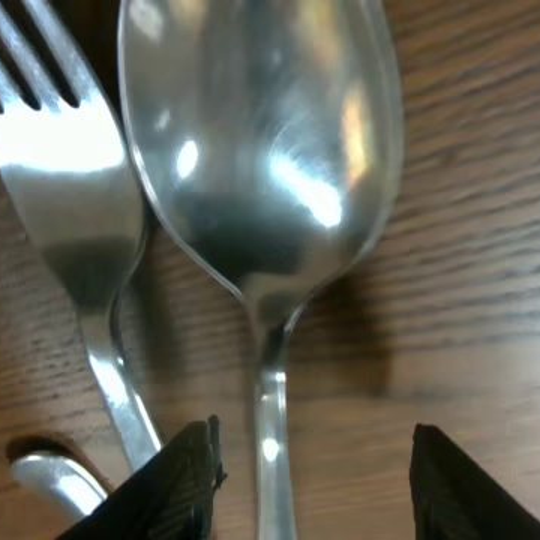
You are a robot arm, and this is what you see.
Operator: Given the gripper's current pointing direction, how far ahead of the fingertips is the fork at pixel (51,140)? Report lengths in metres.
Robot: I'd say 0.016 metres.
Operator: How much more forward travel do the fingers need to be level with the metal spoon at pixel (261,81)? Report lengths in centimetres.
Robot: 0.8 centimetres in the pointing direction.
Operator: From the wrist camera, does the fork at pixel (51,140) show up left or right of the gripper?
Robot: My answer: left.
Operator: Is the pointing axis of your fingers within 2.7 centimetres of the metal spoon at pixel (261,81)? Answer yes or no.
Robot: no
